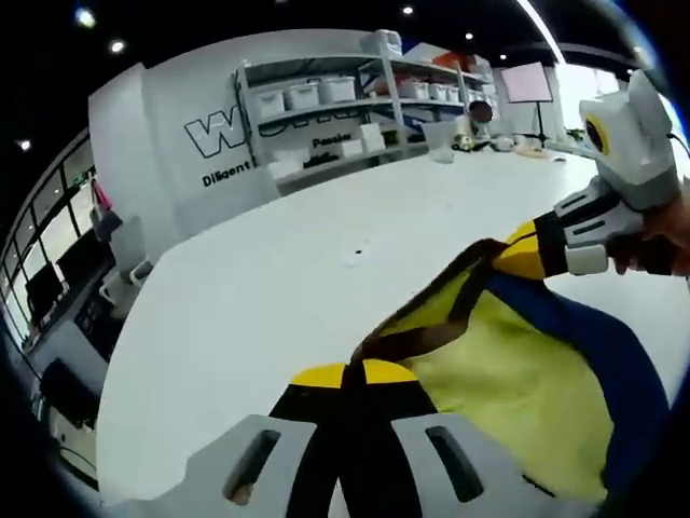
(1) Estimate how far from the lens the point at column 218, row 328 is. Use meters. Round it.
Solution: 0.30 m
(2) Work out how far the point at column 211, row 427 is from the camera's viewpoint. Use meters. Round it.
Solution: 0.15 m
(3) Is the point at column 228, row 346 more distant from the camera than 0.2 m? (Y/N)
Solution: Y
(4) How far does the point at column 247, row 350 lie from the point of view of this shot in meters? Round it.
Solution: 0.26 m
